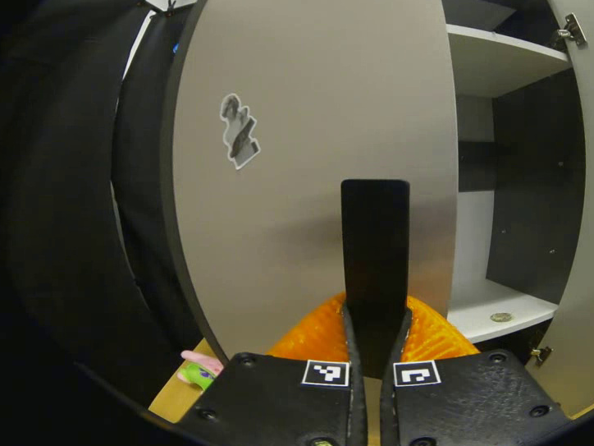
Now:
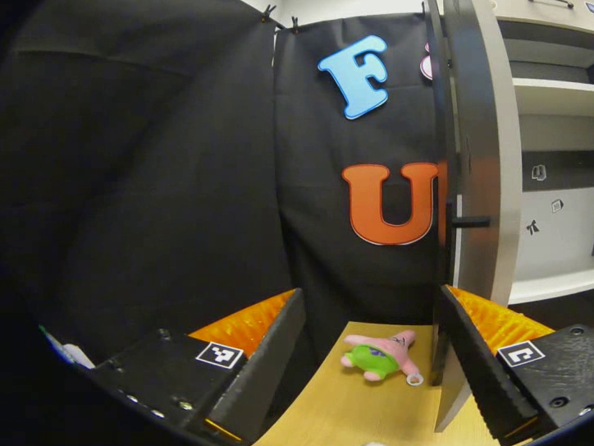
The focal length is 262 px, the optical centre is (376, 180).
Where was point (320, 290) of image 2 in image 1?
[174, 300]
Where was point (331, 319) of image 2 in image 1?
[185, 334]
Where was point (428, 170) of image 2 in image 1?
hidden
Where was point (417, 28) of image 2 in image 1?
hidden
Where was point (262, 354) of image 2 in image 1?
on the gripper
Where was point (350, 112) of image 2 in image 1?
hidden
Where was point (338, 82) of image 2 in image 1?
hidden
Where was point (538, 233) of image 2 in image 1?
hidden
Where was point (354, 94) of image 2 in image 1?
hidden
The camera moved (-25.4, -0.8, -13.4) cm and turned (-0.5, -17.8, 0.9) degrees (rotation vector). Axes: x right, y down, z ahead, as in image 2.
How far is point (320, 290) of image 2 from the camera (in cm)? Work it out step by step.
Same point in image 1: (174, 300)
Lens distortion: too large to triangulate
Depth ≈ 93.6 cm
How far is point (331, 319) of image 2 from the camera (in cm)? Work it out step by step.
Same point in image 1: (185, 334)
Lens distortion: too large to triangulate
Depth ≈ 95.0 cm
